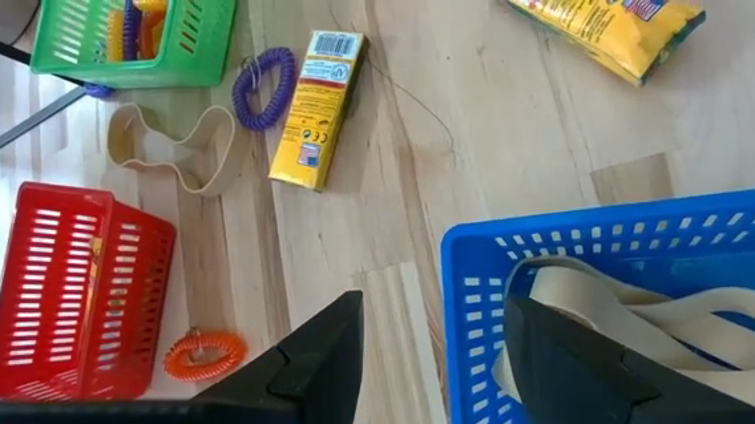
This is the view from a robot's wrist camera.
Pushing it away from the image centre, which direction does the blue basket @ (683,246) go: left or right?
right
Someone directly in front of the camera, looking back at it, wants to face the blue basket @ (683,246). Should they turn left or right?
left
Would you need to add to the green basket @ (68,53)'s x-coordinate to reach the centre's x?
yes
